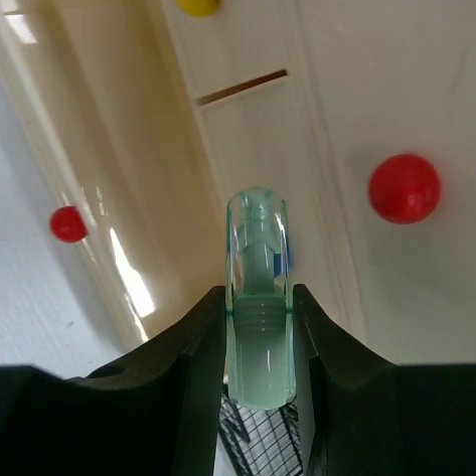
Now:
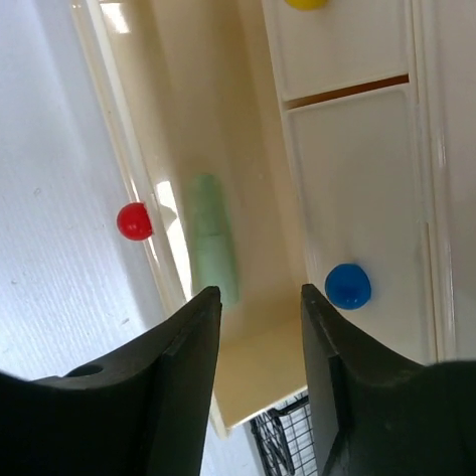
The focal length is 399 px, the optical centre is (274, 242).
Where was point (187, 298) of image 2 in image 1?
[129, 295]
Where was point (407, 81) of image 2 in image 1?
[286, 74]
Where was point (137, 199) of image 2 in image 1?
[67, 203]
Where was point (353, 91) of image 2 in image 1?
[249, 85]
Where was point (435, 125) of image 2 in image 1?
[313, 109]
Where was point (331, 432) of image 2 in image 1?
on the gripper
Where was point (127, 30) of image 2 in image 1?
[36, 40]
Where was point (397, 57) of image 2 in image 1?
[277, 55]
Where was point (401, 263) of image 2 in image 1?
[307, 230]
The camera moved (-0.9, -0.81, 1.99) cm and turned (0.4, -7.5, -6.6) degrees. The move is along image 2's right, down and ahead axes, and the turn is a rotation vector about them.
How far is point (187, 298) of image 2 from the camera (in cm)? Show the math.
Same point in image 1: (129, 295)
Lens distortion: small
Corrected for the turn = (129, 295) rotated by (-0.4, 7.5, 6.6) degrees = (181, 282)
Parallax in y = 282 - 298 = -16 px
Pixels from centre = 282 - 242 = 40 px
Depth = (focal length * move down - pixels from centre * move ahead) / parallax = (399 * (-0.81) - 40 * 1.99) / (-16) = (-323.19 - 79.6) / (-16) = -402.79 / (-16) = 25.2 cm
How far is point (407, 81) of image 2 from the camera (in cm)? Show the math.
Same point in image 1: (286, 74)
Lens distortion: small
Corrected for the turn = (286, 74) rotated by (-0.4, 7.5, 6.6) degrees = (358, 80)
Parallax in x = 358 - 407 = -49 px
Pixels from centre = 358 - 274 = 84 px
Depth = (focal length * move right - pixels from centre * move ahead) / parallax = (399 * (-0.9) - 84 * 1.99) / (-49) = (-359.1 - 167.16) / (-49) = -526.26 / (-49) = 10.7 cm
